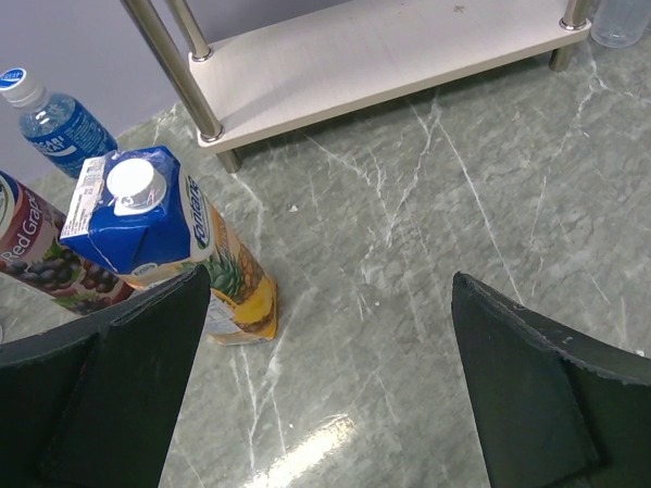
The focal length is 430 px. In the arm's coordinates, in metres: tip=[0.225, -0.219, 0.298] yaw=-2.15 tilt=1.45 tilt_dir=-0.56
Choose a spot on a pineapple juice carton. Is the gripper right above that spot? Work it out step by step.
Pineapple juice carton: pixel (141, 221)
Spot straight below the gripper: (377, 415)
Gap right in the image ~ -0.126 m
Gap up in the image ~ 0.074 m
Image right, in the arm's axes = (cos(yaw), sin(yaw)) = (cos(-2.15), sin(-2.15)) = (-0.547, -0.837)
Image up, in the arm's axes = (-sin(yaw), cos(yaw)) = (0.837, -0.547)
Move = gap right * image right + gap up * image up = -0.126 * (-0.547, -0.837) + 0.074 * (0.837, -0.547) = (0.131, 0.065) m
Target = tip + move = (0.225, -0.219) + (0.131, 0.065) = (0.356, -0.154) m
Distance to move = sqrt(0.131**2 + 0.065**2) = 0.146 m
Lined up (within 0.02 m)? 0.146 >= 0.02, so no
